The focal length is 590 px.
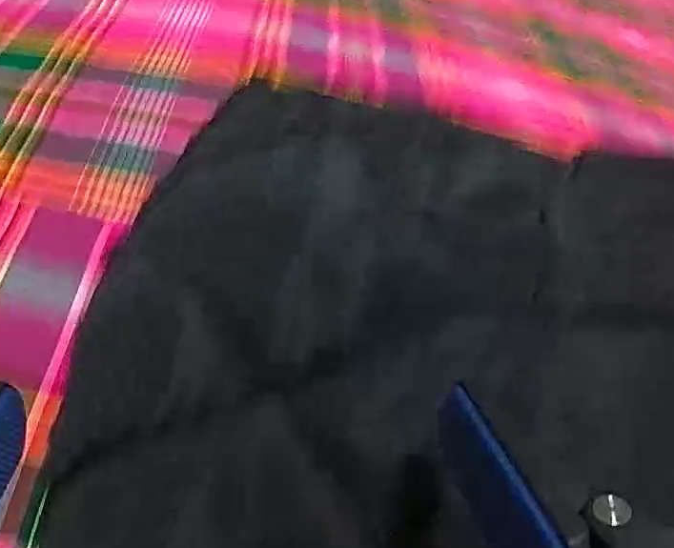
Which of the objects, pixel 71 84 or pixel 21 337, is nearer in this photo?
pixel 21 337

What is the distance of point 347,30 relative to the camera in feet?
1.50

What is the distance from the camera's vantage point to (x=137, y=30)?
385 mm

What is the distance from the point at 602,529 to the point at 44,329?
0.722ft

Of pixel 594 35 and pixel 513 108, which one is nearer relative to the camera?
pixel 513 108

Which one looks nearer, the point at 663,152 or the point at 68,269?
the point at 68,269

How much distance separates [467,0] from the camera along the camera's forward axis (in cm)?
59.7

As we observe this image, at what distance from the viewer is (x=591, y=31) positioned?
2.120 feet

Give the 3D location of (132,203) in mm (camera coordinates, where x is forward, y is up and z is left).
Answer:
(280, 35, 103)

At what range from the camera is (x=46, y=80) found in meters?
0.32

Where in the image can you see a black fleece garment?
(477, 333)

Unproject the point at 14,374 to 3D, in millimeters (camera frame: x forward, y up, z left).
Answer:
(205, -43, 126)

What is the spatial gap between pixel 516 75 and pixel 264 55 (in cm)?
23.5

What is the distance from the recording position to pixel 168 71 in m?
0.36

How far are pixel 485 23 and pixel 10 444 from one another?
0.59 metres

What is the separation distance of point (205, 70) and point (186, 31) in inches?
2.19

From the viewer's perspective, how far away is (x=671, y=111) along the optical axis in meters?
0.55

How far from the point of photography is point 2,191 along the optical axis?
0.854 ft
